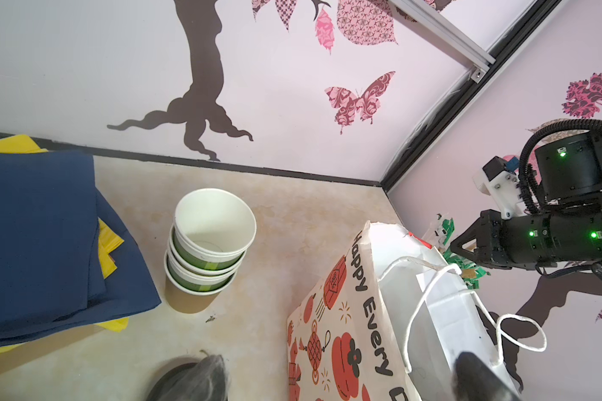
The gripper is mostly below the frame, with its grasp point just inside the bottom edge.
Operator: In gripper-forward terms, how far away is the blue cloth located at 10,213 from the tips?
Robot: around 9.0 inches
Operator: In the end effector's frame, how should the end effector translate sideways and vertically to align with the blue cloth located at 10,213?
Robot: left: 14.3 inches / down: 2.4 inches
